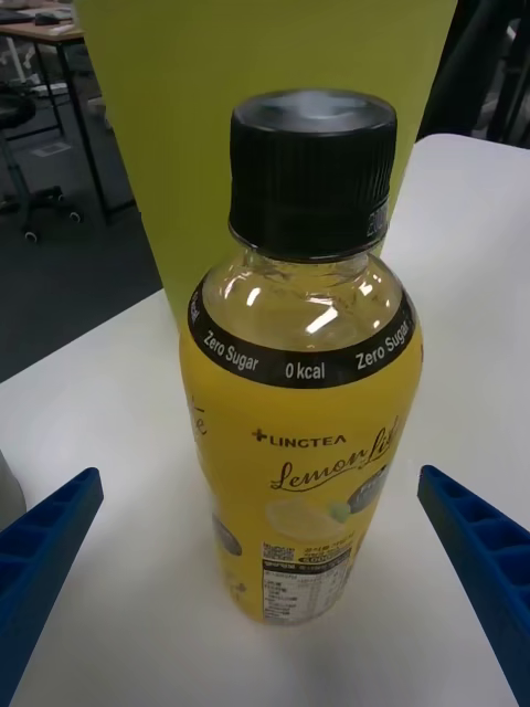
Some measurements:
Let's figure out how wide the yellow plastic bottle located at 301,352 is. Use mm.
Approximately 55 mm.
